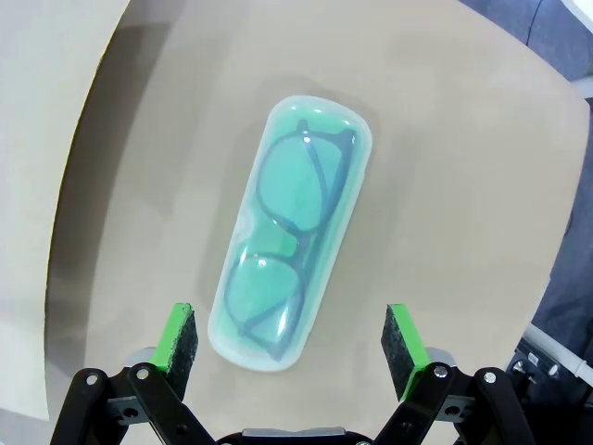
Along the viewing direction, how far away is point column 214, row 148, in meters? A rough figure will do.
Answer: 0.22 meters
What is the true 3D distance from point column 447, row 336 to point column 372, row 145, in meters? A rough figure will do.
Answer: 0.14 meters
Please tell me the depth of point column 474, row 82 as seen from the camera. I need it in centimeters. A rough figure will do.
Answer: 18 centimeters
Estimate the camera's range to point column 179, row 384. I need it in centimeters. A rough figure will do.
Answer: 11 centimeters
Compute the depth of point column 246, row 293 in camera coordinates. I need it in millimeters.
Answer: 223 millimeters
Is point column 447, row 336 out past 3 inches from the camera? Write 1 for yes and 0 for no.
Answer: 1
